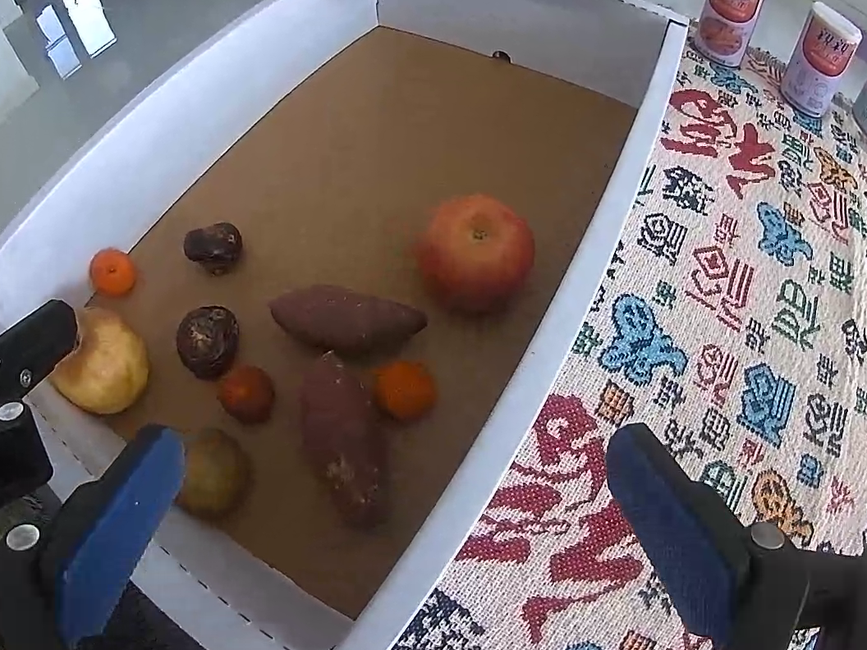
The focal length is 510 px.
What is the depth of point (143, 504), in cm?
8.6
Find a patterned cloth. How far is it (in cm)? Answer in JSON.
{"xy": [809, 327], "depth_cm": 28.1}
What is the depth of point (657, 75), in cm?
28.0
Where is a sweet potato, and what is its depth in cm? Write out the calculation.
Position in the image: (326, 315)
Edges: (271, 301), (409, 338)
Apparent size = sqrt((409 - 271)^2 + (338 - 301)^2) = 143 px
Actual size: about 8.4 cm
Depth = focal length * actual size / apparent size = 510 * 8.4 / 143 = 30.0 cm
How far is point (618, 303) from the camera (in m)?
0.31
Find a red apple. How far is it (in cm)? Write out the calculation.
Position in the image: (476, 249)
Edges: (445, 306), (504, 204)
Apparent size = sqrt((504 - 445)^2 + (306 - 204)^2) = 118 px
Actual size: about 7.0 cm
Depth = focal length * actual size / apparent size = 510 * 7.0 / 118 = 30.3 cm
